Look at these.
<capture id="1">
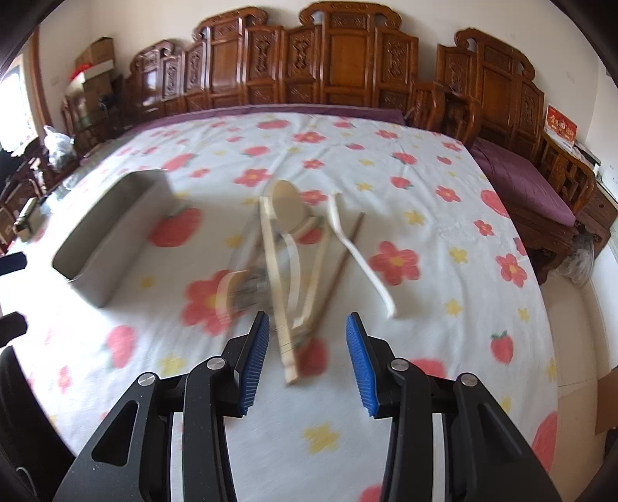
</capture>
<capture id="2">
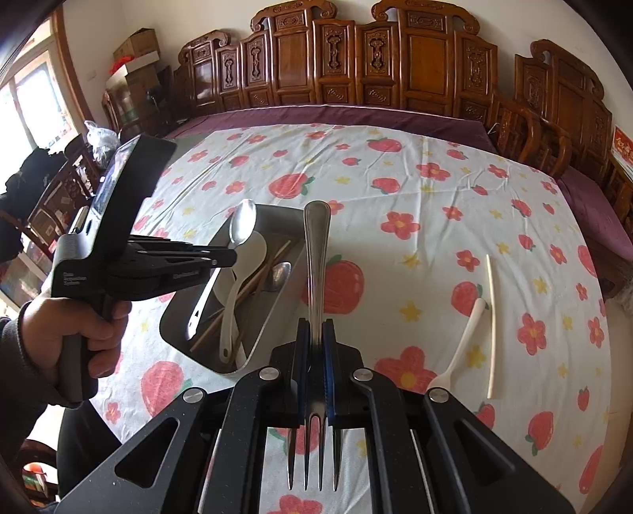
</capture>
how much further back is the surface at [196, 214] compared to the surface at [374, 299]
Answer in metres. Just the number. 0.146
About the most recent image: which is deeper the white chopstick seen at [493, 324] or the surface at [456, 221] surface at [456, 221]
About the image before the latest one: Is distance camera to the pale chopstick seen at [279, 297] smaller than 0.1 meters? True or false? False
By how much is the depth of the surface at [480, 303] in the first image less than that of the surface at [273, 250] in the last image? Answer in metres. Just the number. 0.134
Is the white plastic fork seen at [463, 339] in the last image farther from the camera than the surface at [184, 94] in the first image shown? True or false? False
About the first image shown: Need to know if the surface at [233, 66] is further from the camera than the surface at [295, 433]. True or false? True
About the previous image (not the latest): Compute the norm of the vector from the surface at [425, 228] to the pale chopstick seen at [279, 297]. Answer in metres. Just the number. 0.194
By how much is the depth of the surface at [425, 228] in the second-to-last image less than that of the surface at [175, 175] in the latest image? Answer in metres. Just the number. 0.288
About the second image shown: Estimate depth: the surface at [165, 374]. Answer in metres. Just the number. 0.239
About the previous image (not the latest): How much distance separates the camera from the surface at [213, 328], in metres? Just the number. 0.191
